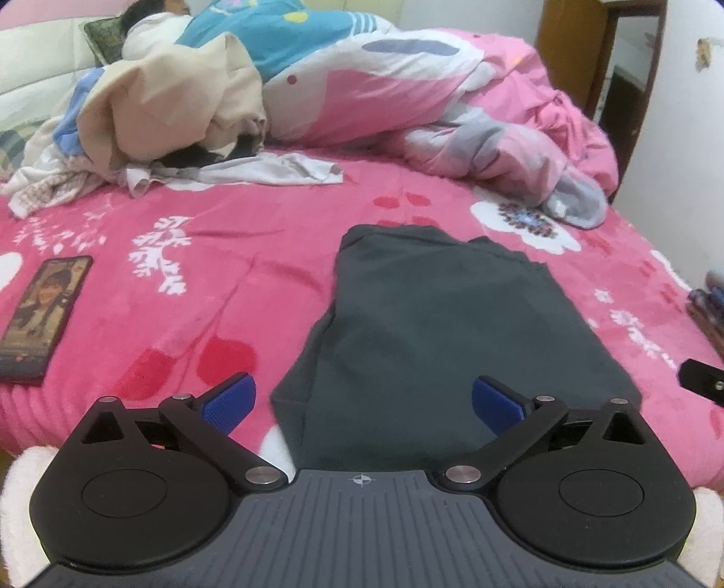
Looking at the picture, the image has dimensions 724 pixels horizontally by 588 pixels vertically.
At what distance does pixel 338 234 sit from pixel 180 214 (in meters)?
0.206

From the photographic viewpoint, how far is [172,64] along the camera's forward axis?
0.330m

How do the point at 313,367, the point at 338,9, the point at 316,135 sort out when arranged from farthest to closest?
the point at 338,9
the point at 316,135
the point at 313,367

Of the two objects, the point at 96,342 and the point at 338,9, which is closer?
the point at 96,342

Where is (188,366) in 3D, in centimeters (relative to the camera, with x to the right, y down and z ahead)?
(-12.4, 4.8, 21.7)

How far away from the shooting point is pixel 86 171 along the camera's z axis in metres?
0.383

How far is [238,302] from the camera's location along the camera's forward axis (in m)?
0.275

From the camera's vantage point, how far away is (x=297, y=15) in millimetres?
520

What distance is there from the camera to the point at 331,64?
521 millimetres

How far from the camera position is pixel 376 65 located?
0.531 m

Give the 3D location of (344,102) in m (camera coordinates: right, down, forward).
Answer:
(-0.035, -0.379, 0.578)

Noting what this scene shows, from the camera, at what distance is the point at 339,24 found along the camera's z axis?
0.569m

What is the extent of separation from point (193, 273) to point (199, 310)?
0.055 m

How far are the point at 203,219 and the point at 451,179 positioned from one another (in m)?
0.489

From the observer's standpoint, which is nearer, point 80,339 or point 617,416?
point 617,416

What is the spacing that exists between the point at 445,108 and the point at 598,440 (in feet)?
2.366

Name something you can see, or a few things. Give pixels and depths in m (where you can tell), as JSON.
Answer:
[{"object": "pink bed", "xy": [190, 317], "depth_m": 0.248}, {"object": "dark grey garment", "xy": [435, 326], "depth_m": 0.252}, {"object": "phone", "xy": [43, 317]}]

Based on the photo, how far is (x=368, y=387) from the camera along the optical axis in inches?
7.81
